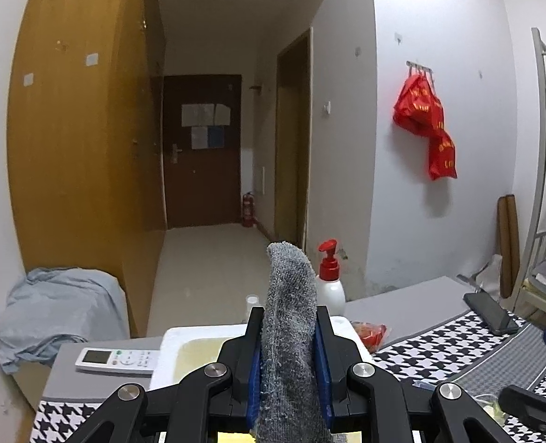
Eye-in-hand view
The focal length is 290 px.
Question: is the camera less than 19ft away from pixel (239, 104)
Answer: Yes.

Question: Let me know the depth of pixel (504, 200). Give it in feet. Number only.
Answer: 5.9

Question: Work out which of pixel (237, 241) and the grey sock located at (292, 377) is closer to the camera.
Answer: grey sock located at (292, 377)

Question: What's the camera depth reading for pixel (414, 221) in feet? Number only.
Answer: 5.0

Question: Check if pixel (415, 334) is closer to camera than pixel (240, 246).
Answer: Yes.

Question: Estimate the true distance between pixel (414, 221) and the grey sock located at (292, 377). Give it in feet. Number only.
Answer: 5.5

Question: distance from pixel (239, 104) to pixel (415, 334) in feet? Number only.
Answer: 12.1

